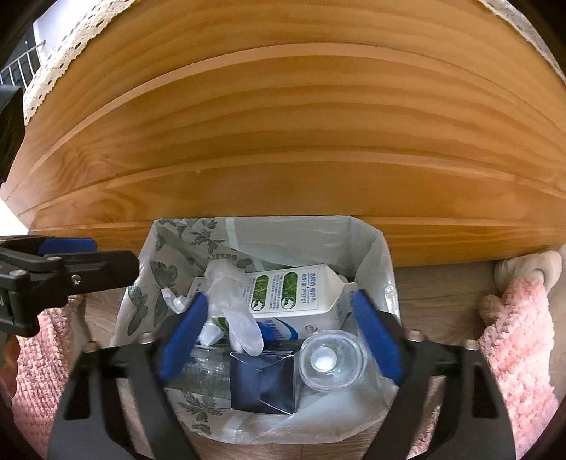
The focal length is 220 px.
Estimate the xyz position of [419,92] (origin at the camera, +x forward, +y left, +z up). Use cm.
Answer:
(10.0, -9.1, 9.4)

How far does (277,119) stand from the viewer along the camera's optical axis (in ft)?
0.45

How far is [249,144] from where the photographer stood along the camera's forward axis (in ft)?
0.51

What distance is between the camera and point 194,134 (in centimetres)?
14.9

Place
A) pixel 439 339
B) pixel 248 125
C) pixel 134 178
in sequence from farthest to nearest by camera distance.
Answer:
1. pixel 439 339
2. pixel 134 178
3. pixel 248 125

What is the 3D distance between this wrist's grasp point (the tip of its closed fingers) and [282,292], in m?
0.12

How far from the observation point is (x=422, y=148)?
0.448 feet

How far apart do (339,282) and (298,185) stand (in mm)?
121

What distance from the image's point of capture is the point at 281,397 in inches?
6.12

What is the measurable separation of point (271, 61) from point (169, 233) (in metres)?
0.22

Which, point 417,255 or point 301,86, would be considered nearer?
point 301,86

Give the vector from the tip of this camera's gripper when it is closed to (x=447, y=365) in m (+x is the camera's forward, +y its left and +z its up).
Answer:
(-0.075, -0.064, -0.015)

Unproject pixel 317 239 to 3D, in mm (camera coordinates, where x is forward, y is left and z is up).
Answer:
(239, -39, -5)

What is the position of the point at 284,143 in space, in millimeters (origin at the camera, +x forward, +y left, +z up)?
(154, -2, 69)

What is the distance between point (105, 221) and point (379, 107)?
1.306 ft

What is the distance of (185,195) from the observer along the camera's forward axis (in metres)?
0.21

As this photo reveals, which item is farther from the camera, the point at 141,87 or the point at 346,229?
the point at 346,229

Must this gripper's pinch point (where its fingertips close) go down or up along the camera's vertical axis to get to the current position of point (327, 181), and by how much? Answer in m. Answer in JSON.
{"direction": "up", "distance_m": 0.082}

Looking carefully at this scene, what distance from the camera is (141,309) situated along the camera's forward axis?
19.8 centimetres

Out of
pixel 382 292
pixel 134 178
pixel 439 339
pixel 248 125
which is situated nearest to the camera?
pixel 248 125

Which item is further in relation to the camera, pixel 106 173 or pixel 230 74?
pixel 106 173

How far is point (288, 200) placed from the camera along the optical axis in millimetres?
207

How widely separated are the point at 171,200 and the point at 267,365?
0.20 meters

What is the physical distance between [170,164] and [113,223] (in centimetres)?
20.7

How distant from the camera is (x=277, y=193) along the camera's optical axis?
0.20 metres

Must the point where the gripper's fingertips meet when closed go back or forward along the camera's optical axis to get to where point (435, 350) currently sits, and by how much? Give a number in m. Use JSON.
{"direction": "back", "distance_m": 0.066}

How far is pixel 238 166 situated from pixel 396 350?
17.1 centimetres
